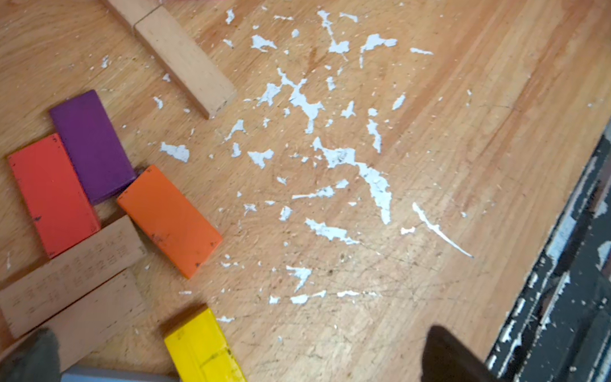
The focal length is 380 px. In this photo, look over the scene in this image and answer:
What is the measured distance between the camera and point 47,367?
0.087 m

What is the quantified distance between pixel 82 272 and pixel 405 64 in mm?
260

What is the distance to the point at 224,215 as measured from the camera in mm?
241

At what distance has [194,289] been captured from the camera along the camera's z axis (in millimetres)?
230

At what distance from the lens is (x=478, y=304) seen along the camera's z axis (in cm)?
28.9

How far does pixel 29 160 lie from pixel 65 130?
0.083 feet

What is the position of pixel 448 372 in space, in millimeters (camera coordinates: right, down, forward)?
(28, 34, 92)

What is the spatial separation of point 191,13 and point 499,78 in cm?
24.7

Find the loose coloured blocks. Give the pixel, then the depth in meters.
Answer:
[66,190], 0.202 meters

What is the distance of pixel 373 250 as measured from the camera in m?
0.270

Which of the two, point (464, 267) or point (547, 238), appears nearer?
point (464, 267)

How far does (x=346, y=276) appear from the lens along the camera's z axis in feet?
0.858

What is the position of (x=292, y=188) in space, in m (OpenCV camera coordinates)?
(-0.010, -0.003, 0.258)

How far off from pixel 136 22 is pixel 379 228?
207 mm

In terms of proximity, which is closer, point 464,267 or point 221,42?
point 221,42

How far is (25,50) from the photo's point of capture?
0.701 feet

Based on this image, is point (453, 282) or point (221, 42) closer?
point (221, 42)

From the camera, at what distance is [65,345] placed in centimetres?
19.4
